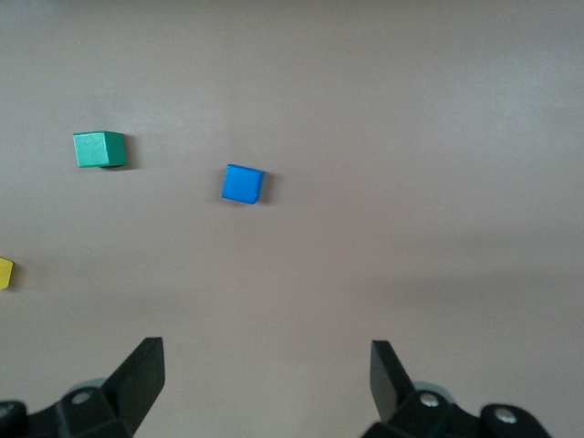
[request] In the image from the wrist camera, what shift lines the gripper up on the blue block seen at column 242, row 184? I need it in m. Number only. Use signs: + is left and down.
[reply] [0.061, -0.070]
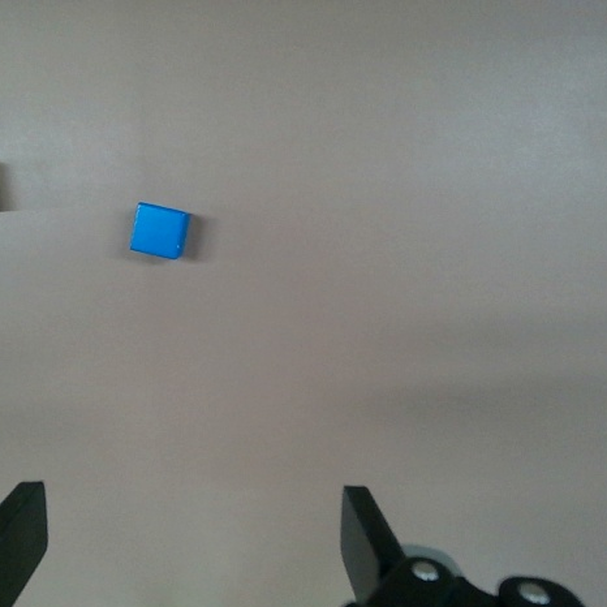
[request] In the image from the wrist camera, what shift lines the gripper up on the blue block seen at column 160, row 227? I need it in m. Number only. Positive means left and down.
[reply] [0.059, -0.107]
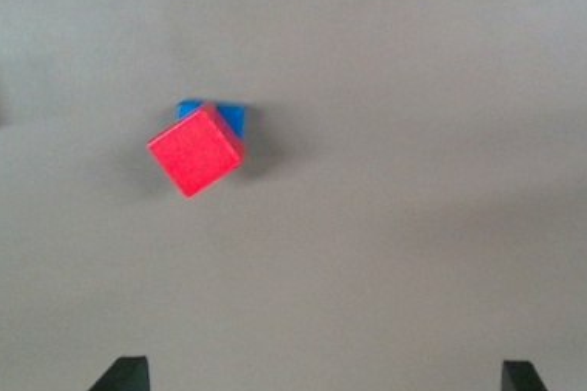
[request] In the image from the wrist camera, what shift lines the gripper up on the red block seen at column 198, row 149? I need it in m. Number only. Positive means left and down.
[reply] [0.111, -0.035]
